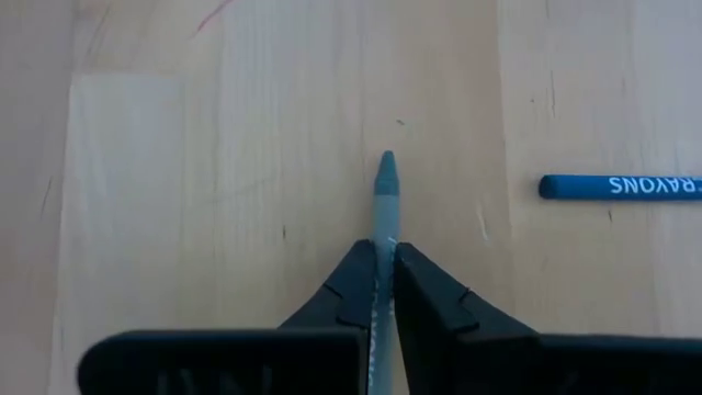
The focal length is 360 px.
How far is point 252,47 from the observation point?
0.315 ft

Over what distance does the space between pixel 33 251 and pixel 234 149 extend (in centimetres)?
5.8

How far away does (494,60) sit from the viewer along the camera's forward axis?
99mm

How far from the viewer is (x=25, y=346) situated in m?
0.09

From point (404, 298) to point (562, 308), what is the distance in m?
0.05

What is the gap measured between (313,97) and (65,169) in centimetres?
6.8

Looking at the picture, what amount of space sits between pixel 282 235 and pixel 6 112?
0.261 feet

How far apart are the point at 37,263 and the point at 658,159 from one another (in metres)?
0.17

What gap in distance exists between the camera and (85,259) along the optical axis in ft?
0.30

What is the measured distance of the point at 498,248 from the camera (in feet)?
0.32

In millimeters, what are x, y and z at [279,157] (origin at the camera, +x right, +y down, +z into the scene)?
(-20, -12, 95)

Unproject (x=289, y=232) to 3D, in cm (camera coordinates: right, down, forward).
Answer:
(-1.7, 0.8, 9.4)

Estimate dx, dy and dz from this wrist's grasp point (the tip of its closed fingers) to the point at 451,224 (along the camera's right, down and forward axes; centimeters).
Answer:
(1.6, -1.3, -1.3)

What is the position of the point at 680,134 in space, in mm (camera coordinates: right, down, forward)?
(93, -19, 100)

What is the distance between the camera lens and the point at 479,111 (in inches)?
3.85

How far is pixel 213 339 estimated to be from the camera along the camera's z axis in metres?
0.04

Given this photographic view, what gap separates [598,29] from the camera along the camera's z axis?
10.0 centimetres

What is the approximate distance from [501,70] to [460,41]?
0.56 inches

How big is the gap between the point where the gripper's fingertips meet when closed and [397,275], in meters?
0.02

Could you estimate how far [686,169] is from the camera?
100 mm

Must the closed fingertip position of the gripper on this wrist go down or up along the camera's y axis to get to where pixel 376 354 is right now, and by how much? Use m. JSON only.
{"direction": "down", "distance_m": 0.020}

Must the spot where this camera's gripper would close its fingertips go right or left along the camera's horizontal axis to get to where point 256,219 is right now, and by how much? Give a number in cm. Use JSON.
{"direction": "left", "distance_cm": 3.6}
